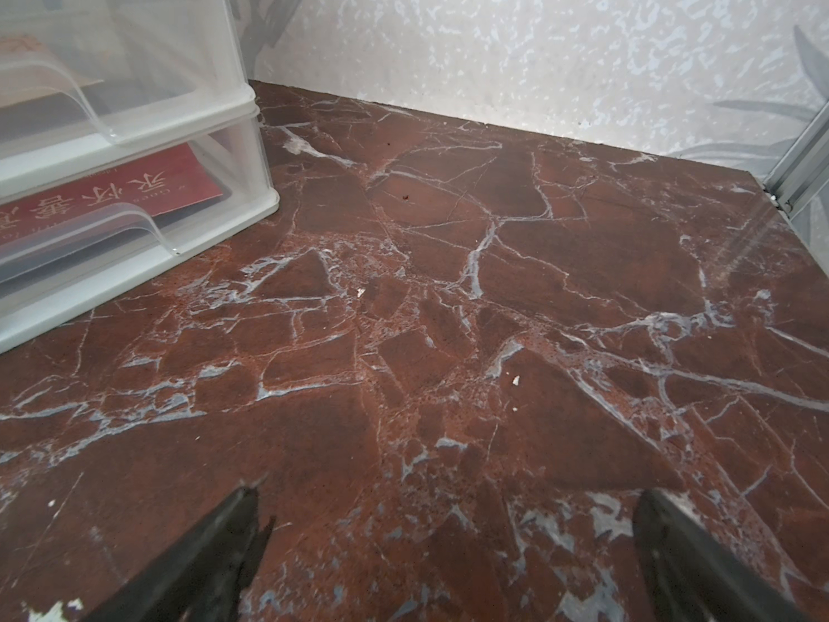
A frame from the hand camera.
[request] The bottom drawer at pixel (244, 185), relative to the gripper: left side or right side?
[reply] left
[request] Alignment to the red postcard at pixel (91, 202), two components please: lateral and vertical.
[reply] 0.177 m to the left and 0.041 m up should do it.
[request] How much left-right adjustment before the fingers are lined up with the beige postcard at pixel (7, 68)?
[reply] My estimate is 0.169 m to the left.
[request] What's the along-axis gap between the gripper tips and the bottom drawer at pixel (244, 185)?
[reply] Estimated 0.186 m.
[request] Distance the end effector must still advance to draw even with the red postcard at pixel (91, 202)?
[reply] Around 0.122 m forward.
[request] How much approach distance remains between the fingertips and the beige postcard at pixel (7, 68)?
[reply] About 0.100 m, forward only.
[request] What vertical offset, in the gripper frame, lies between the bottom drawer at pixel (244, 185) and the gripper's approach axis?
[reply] Nudge it 0.034 m up.
